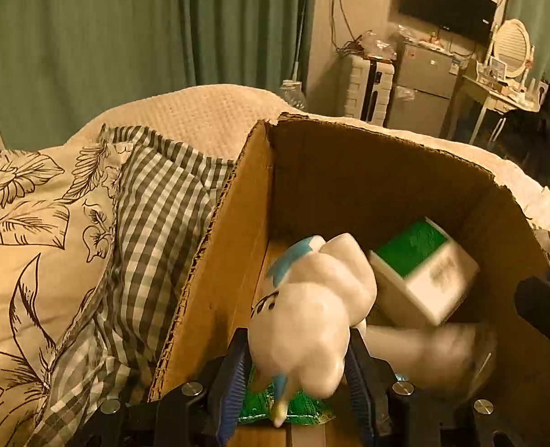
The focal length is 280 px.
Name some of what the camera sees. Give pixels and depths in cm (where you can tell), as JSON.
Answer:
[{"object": "green packet", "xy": [294, 409]}, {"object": "open cardboard box", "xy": [216, 236], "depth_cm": 13.2}, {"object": "floral pillow", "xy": [12, 250]}]

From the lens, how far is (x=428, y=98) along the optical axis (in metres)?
1.462

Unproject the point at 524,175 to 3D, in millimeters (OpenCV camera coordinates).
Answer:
(581, -145, 459)

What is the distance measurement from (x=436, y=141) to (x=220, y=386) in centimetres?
61.4

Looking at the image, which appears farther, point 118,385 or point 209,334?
point 118,385

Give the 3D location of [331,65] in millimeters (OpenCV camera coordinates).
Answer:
(374, -1149, 1747)

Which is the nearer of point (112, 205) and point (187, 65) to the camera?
point (112, 205)

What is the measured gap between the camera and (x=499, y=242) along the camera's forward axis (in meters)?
0.187

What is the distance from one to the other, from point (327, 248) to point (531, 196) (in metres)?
0.614

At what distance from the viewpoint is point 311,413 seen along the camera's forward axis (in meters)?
0.169

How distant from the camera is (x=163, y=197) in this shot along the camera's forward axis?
30.2 cm

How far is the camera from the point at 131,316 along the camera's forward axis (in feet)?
0.650

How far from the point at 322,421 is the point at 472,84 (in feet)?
7.023

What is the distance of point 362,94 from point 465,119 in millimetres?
845

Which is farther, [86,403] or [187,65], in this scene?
[187,65]

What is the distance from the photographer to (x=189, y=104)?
0.435 metres

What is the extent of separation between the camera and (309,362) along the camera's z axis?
0.262 ft

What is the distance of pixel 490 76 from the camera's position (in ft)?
4.407
